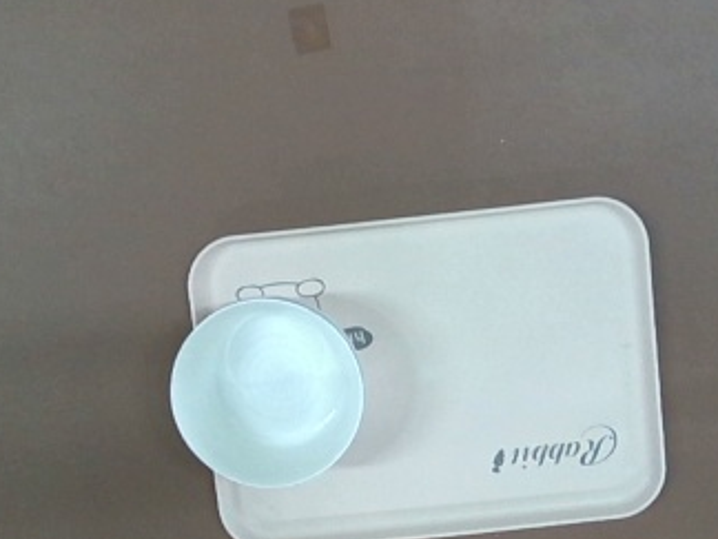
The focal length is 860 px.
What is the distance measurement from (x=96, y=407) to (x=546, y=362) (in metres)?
0.309

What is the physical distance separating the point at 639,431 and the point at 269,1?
0.379 metres

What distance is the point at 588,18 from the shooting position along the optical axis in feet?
1.797

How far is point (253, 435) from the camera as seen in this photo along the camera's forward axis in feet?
1.878

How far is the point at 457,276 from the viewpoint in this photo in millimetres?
572

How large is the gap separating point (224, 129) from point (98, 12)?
11.2 cm

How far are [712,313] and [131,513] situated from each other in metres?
0.422

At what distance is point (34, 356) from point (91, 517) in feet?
0.395

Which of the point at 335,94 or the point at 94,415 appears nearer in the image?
the point at 335,94

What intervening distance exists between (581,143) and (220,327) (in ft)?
0.861

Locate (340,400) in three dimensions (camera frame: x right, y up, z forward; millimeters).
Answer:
(-12, -84, 557)

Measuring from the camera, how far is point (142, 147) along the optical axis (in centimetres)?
57.6

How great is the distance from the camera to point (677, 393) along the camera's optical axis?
57.4 centimetres

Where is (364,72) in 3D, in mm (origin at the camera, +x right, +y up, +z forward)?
(4, 129, 561)

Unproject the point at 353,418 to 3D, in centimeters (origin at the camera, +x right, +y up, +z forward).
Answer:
(-0.3, -9.3, 53.8)

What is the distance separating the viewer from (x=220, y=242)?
578mm

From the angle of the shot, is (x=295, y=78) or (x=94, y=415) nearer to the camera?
(x=295, y=78)

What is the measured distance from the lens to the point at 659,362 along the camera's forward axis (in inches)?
22.54

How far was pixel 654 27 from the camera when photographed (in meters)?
0.546

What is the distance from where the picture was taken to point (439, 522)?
593 mm
